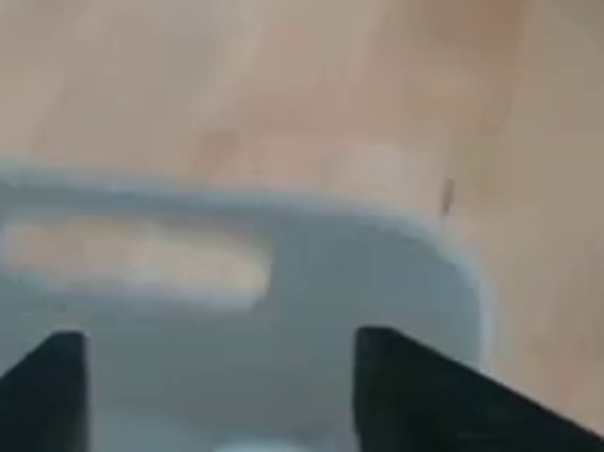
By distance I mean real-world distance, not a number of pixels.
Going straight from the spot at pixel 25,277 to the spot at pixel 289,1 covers 18.3 cm.
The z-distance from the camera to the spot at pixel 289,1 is 35.3 cm.
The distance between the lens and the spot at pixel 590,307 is 27.4 cm.
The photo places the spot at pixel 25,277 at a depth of 20.4 cm.
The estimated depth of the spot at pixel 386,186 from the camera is 29.7 cm.
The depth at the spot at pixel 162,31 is 33.8 cm.
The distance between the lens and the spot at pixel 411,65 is 33.4 cm.
